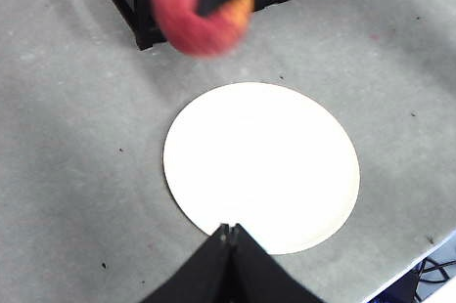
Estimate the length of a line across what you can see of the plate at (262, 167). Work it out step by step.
Physical size ≈ 20.9 cm
Edges: (167, 135), (357, 196)
Size in the image = √((357 − 167)² + (196 − 135)²) = 200 px
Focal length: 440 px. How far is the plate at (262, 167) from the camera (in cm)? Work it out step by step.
Distance from the camera = focal length × physical size ÷ size in the image = 440 × 20.9 ÷ 200 = 46.0 cm
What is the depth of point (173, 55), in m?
0.55
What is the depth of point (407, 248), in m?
0.45
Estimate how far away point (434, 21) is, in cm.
64.4
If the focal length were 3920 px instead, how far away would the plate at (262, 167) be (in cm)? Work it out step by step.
Distance from the camera = focal length × physical size ÷ size in the image = 3920 × 20.9 ÷ 200 = 409.6 cm
